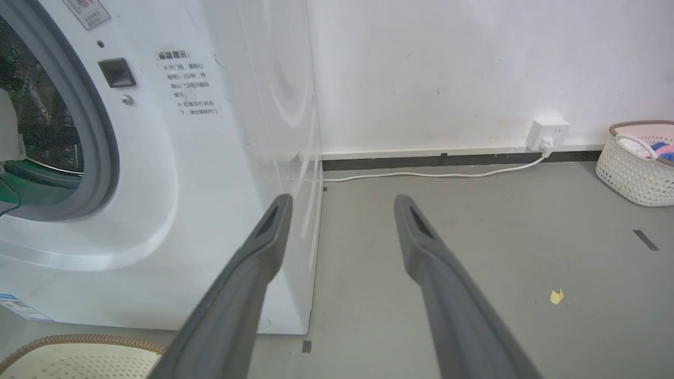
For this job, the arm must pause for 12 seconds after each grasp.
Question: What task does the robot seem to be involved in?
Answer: It seems to be handling laundry around a front-loading machine.

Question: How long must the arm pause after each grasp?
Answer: 12 seconds

Question: The surface at [550, 329] vs the grey floor at [473, 237], which is nearer the lens?
Answer: The surface at [550, 329]

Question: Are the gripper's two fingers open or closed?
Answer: Open

Question: Less than 56 inches from the camera: is that where the surface at [537, 172] is?
Answer: Yes

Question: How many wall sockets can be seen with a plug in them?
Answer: There is one socket with a plug in it.

Question: Out of the basket at [79, 348] and the washing machine at [158, 184], which is closer in?
Answer: The washing machine

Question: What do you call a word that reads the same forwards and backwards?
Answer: A palindrome

Question: Verify: the surface at [128, 66] has smaller depth from the camera than the wall at [447, 63].
Answer: Yes

